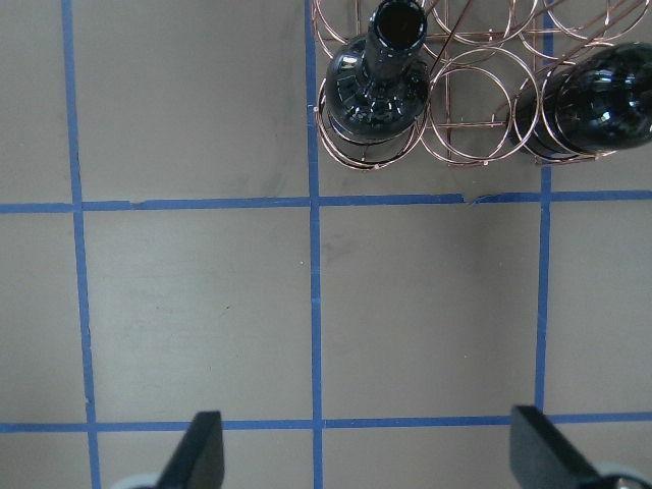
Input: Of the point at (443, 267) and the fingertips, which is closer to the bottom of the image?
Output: the fingertips
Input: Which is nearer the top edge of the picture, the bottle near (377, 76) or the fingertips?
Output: the bottle near (377, 76)
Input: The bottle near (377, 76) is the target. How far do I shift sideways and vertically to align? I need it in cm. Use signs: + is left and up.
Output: (-1.6, 14.5)
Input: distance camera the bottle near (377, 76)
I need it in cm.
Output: 27.4
